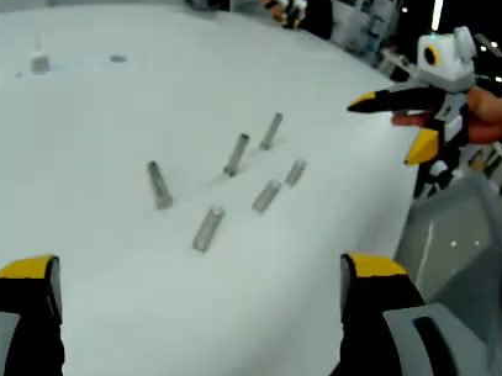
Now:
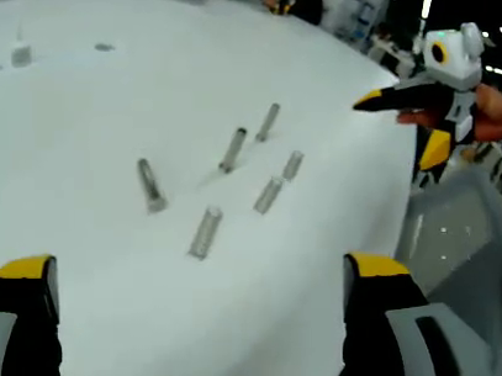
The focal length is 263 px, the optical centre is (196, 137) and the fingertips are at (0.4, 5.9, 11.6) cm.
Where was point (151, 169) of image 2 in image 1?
[160, 171]
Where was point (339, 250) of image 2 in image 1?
[337, 250]
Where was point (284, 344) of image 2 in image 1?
[282, 337]
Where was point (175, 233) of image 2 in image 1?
[179, 231]
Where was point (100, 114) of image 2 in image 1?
[113, 120]
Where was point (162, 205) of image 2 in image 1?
[168, 202]
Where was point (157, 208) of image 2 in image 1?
[163, 205]
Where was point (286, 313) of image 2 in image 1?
[285, 311]
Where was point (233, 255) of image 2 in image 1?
[234, 251]
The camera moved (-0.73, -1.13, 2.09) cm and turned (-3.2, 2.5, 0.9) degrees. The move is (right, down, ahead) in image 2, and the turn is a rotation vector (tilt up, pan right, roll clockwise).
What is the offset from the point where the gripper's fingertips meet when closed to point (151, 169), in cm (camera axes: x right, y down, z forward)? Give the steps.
Same point in image 1: (160, 171)
Lens distortion: small
Without the rotation = (160, 171) rotated by (3.2, -2.5, -0.9) degrees = (149, 157)
Disparity in y = 157 - 169 = -12 px
Pixels from centre = 157 - 137 = 20 px
Depth = (focal length * move down - pixels from centre * move ahead) / disparity = (263 * (-1.13) - 20 * 2.09) / (-12) = (-297.19 - 41.8) / (-12) = -338.99 / (-12) = 28.2 cm
Right of the camera ≈ -4.9 cm
Down from the camera ≈ 3.6 cm
Offset = (right, down, depth) - fingertips = (-4.9, 3.6, 28.2) - (0.4, 5.9, 11.6) = (-5.3, -2.3, 16.6) cm
Is that point where the fingertips would close? no
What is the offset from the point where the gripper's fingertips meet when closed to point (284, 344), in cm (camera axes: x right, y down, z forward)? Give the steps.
Same point in image 1: (282, 337)
Lens distortion: too large to triangulate
Estimated depth ≈ 15.9 cm
Right of the camera ≈ 7.3 cm
Down from the camera ≈ 17.3 cm
Offset = (right, down, depth) - fingertips = (7.3, 17.3, 15.9) - (0.4, 5.9, 11.6) = (6.9, 11.4, 4.3) cm
Is that point where the fingertips would close? no
